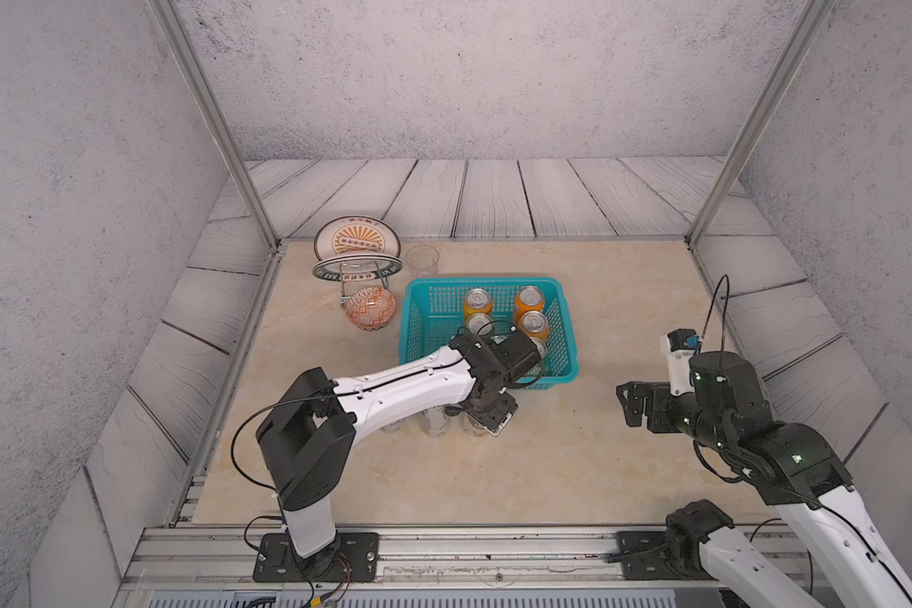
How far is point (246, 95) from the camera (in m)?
0.959
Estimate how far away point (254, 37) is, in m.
0.869
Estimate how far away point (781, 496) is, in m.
0.459
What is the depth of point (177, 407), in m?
0.864
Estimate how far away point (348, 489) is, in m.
0.825
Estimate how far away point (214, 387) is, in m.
0.996
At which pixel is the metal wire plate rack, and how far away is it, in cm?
(340, 271), 102.1 cm
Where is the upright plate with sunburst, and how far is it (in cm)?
(347, 234), 103.1 cm
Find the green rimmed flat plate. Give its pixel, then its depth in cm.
(349, 267), 100.9 cm
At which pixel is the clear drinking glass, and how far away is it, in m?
(422, 259), 1.135 m
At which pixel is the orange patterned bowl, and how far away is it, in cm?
(370, 309), 107.5 cm
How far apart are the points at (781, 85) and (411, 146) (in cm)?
79.1
